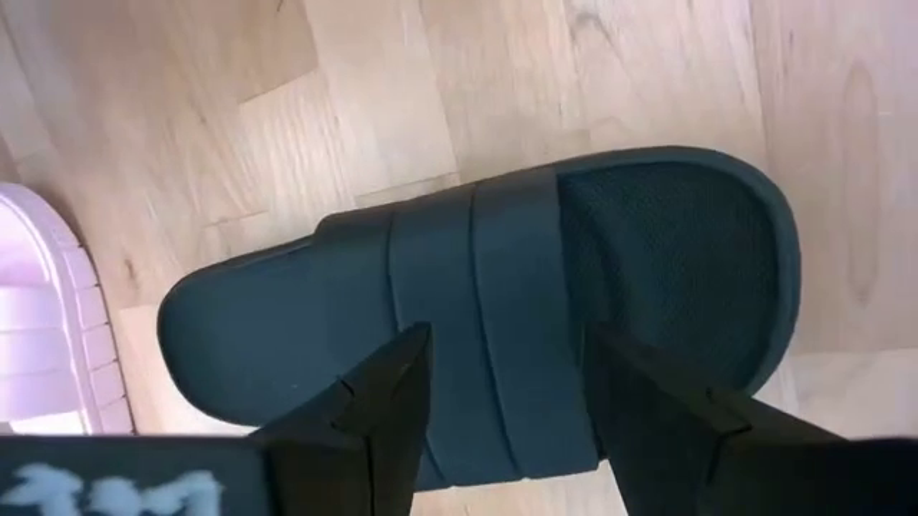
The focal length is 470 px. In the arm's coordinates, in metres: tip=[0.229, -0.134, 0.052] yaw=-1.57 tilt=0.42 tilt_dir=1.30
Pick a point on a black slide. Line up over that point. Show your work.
Black slide: at (488, 316)
Where the gripper would land: (521, 322)
Error right in the picture ≈ -0.009 m
Error up in the picture ≈ 0.001 m
Picture right, in the arm's axes = (cos(yaw), sin(yaw)) = (cos(-1.57), sin(-1.57)) = (0.001, -1.000)
Picture up, in the arm's axes = (-sin(yaw), cos(yaw)) = (1.000, 0.001)
Move = error right × picture right + error up × picture up = -0.009 × (0.001, -1.000) + 0.001 × (1.000, 0.001) = (0.001, 0.009) m
Goal = tip + move = (0.229, -0.134) + (0.001, 0.009) = (0.230, -0.125) m
Length of the move = √(0.001² + 0.009²) = 0.009 m
Already lined up (within 0.02 m)? 0.009 < 0.02, so yes
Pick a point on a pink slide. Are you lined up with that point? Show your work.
Pink slide: at (42, 330)
Where the gripper would land: (521, 322)
Error right in the picture ≈ -0.267 m
Error up in the picture ≈ -0.052 m
Picture right, in the arm's axes = (cos(yaw), sin(yaw)) = (cos(-1.57), sin(-1.57)) = (0.001, -1.000)
Picture up, in the arm's axes = (-sin(yaw), cos(yaw)) = (1.000, 0.001)
Move = error right × picture right + error up × picture up = -0.267 × (0.001, -1.000) + (-0.052) × (1.000, 0.001) = (-0.052, 0.267) m
Goal = tip + move = (0.229, -0.134) + (-0.052, 0.267) = (0.177, 0.133) m
Length of the move = √((-0.052)² + 0.267²) = 0.272 m
Lined up (within 0.02 m)? 0.272 ≥ 0.02, so no
